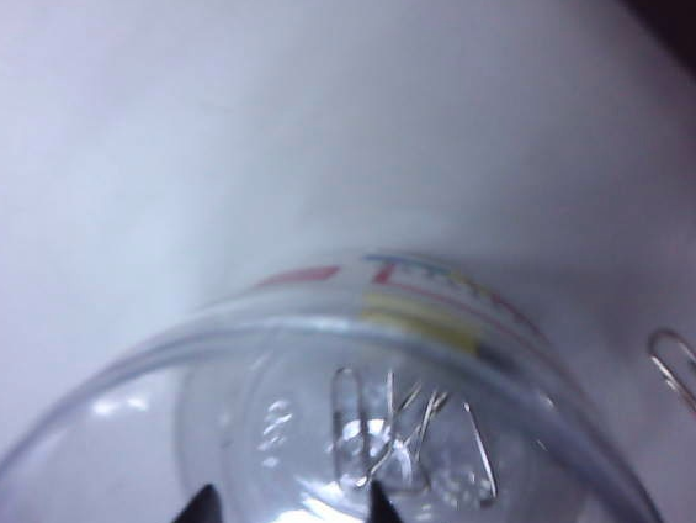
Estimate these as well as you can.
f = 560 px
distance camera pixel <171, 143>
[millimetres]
Its depth is about 127 mm.
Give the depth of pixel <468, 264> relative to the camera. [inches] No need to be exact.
Roughly 5 in.
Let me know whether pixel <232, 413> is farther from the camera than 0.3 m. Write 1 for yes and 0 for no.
0
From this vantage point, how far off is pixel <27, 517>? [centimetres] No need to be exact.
Around 15 cm.
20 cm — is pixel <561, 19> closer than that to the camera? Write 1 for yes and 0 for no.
1
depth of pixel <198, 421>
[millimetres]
About 137 mm from the camera.
